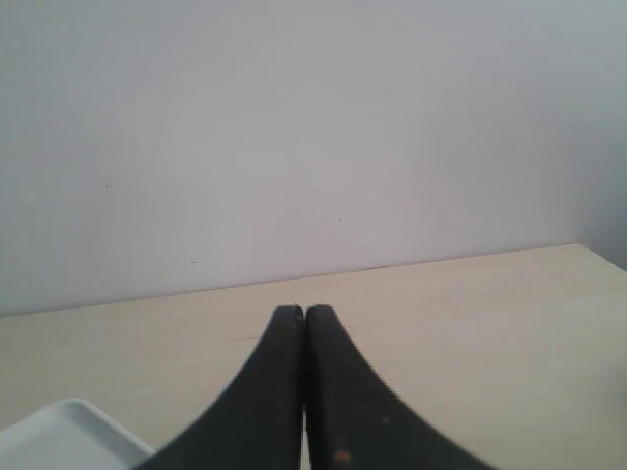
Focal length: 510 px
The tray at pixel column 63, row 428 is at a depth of 471 millimetres.
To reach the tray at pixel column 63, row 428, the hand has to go left.
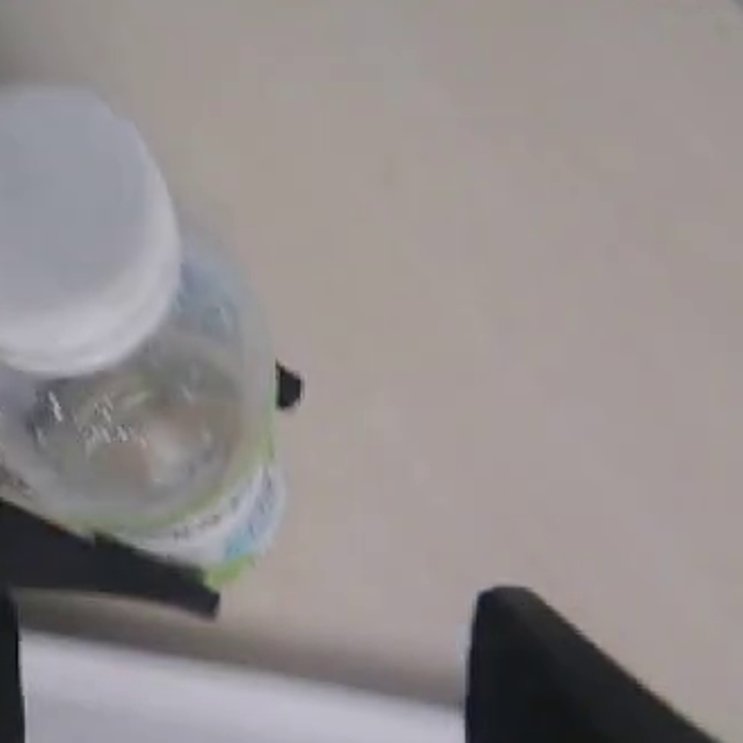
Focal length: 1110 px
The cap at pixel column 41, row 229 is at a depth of 162 millimetres.
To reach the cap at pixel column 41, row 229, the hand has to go left.
